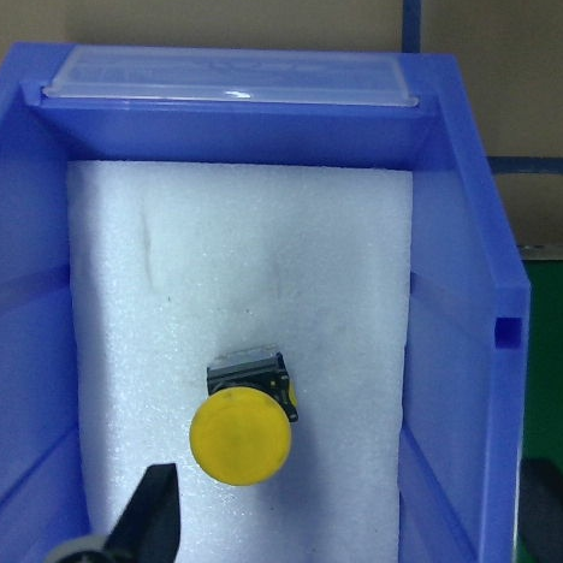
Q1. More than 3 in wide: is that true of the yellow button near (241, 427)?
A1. No.

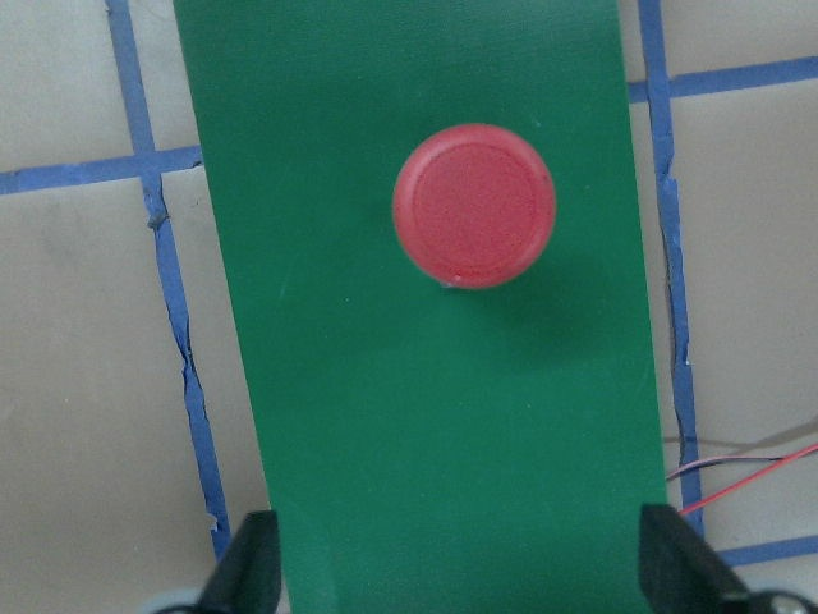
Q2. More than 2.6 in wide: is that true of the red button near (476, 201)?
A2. No.

